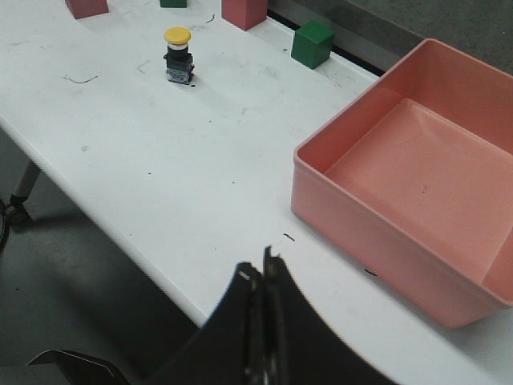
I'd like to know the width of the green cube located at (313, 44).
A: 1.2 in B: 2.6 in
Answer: B
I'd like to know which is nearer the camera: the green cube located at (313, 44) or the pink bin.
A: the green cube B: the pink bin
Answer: B
